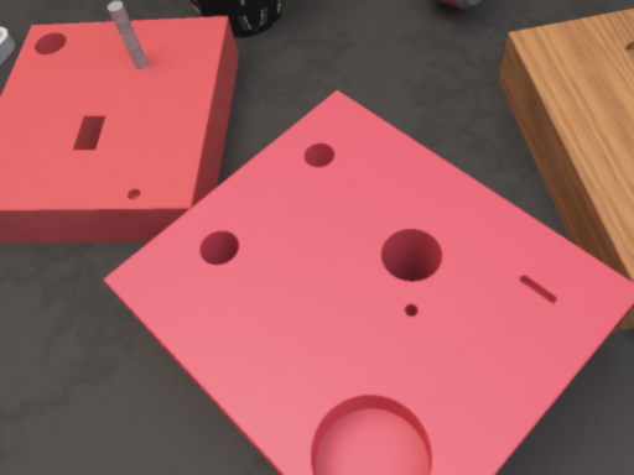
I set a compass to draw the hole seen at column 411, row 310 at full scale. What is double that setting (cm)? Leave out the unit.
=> 0.6
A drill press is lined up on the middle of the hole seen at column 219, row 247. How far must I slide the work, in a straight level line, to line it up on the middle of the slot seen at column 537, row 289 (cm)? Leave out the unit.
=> 13.8
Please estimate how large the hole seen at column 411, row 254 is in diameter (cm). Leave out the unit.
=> 2.7
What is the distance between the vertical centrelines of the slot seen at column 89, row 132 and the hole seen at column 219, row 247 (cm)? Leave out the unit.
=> 13.4
